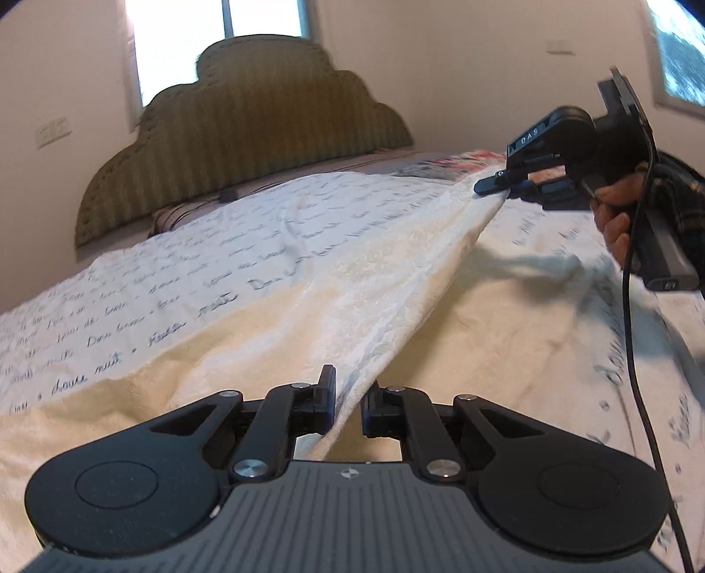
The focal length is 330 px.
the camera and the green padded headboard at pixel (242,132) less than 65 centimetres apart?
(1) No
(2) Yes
(1) No
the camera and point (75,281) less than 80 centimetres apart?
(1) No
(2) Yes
(2) Yes
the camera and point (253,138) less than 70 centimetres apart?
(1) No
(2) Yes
(1) No
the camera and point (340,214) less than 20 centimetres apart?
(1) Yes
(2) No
(2) No
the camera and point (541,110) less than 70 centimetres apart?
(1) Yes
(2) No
(2) No
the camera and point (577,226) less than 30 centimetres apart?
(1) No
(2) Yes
(1) No
